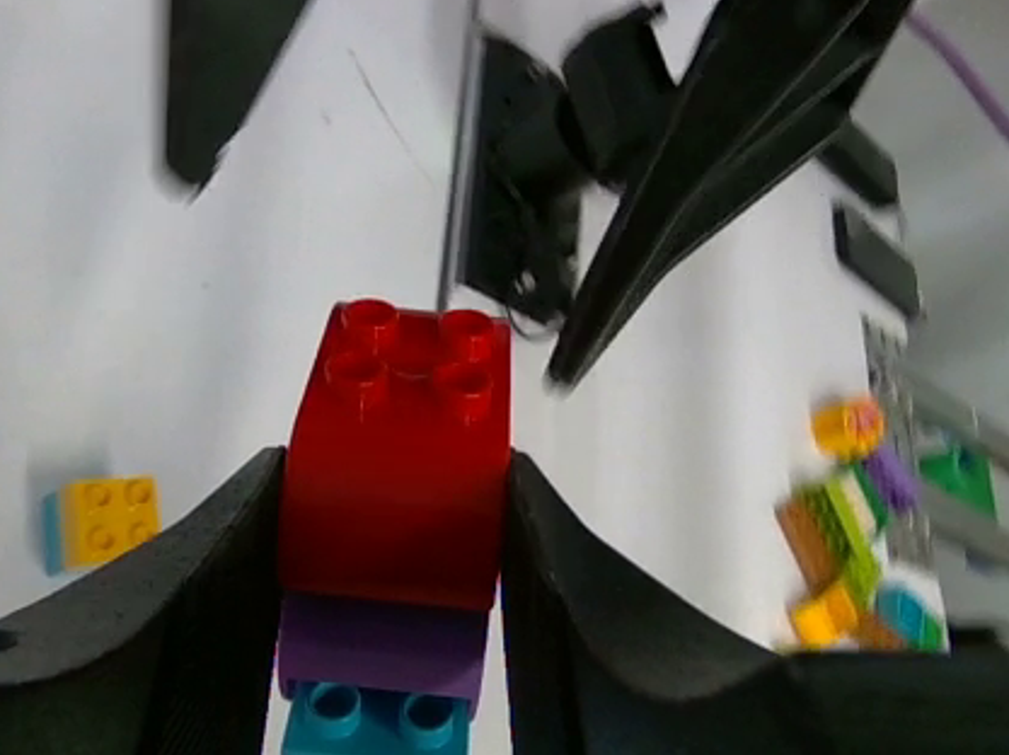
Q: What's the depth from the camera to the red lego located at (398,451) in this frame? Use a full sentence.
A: The distance between the lens and the red lego located at (398,451) is 5.1 inches.
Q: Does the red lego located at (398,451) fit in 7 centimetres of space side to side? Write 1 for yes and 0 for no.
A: 1
